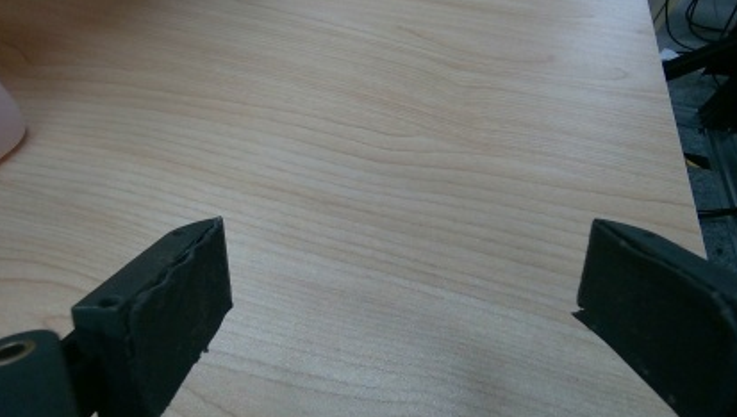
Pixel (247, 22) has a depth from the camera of 10 in.
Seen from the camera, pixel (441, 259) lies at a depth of 6 in.
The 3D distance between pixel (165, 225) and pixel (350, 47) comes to 6 in.
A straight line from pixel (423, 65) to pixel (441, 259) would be 5 in long.
